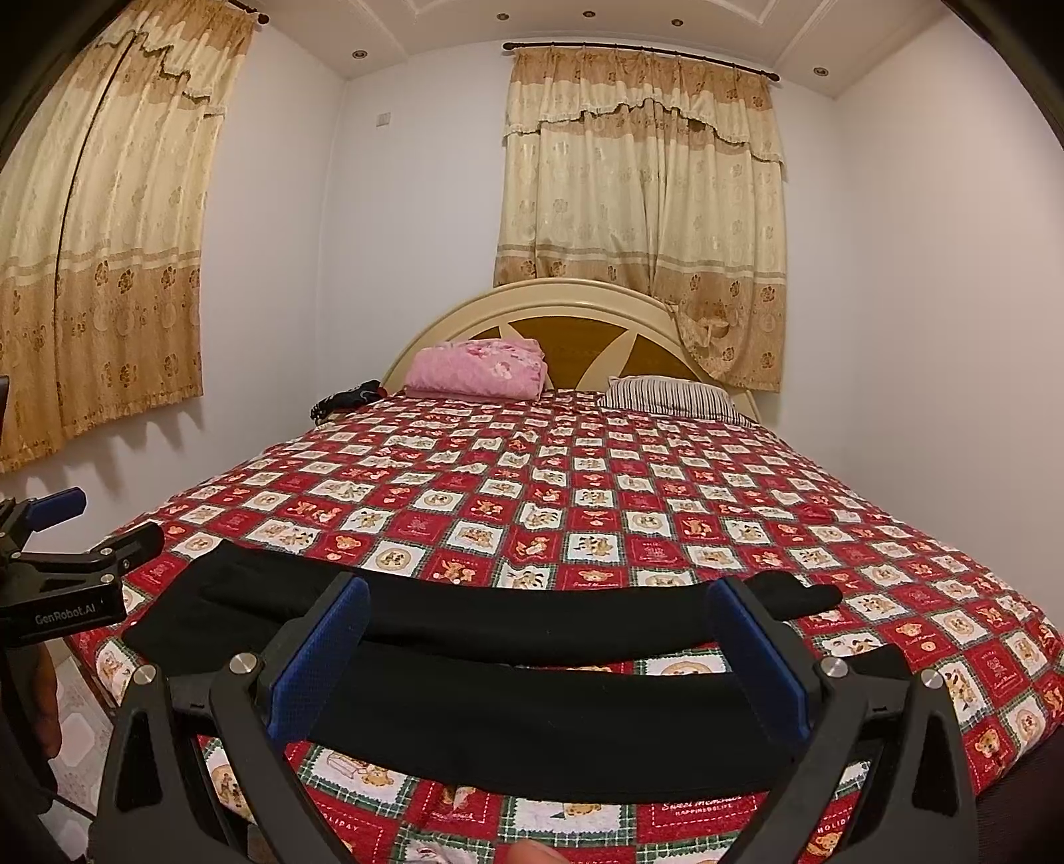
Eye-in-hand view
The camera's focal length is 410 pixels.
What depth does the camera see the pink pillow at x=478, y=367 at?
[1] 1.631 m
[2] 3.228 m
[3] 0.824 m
1
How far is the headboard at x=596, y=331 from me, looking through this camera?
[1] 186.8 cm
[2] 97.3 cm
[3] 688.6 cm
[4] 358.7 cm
1
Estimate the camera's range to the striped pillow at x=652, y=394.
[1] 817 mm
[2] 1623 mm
2
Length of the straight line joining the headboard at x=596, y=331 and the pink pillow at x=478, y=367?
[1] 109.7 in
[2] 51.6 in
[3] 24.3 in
3
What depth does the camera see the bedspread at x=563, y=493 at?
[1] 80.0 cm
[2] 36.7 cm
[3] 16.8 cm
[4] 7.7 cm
1
